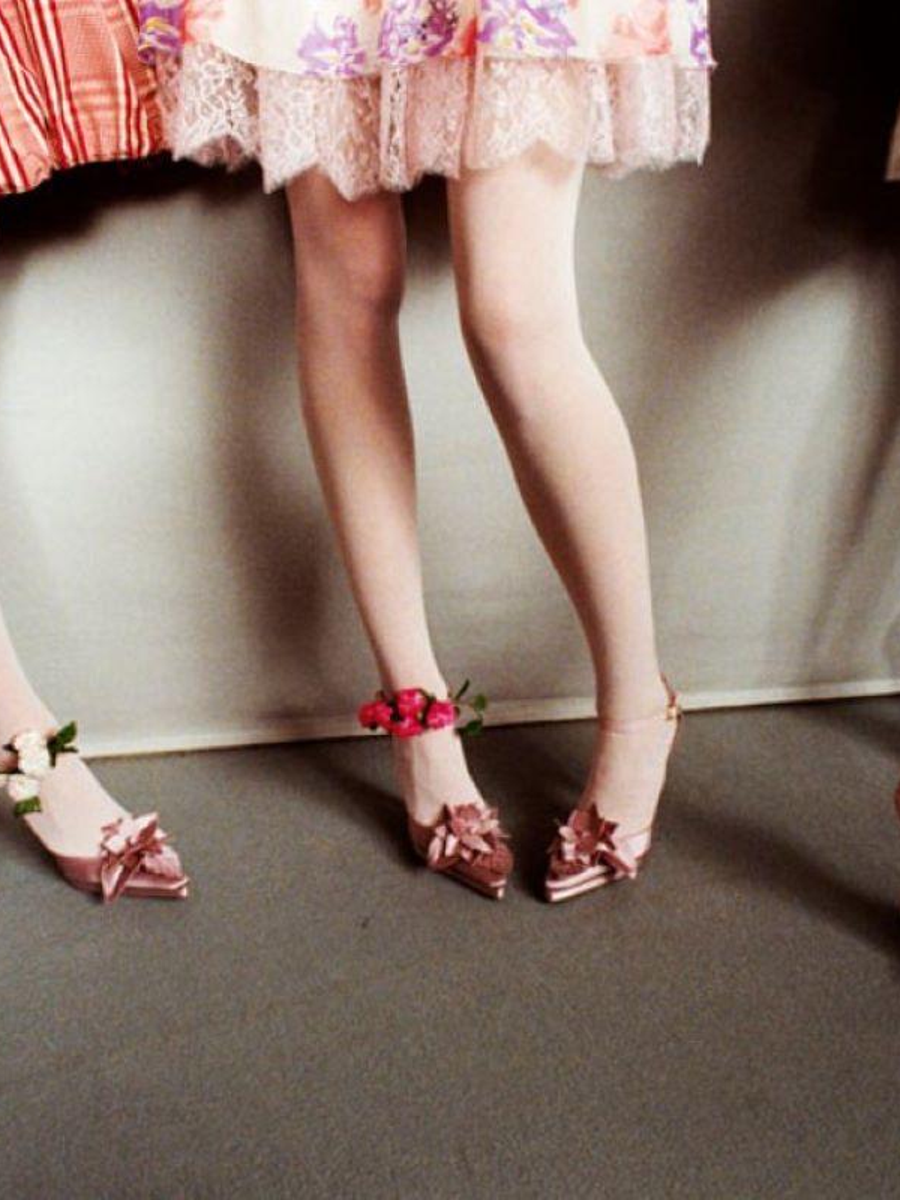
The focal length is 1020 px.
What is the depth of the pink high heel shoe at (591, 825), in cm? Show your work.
Opposite edges: (665, 683), (577, 897)
True size across the view ≈ 22.2 cm
Size in the image = sqrt((665 - 577)^2 + (897 - 683)^2) = 231 px
Depth = focal length * true size / size in the image = 1020 * 22.2 / 231 = 98.0 cm
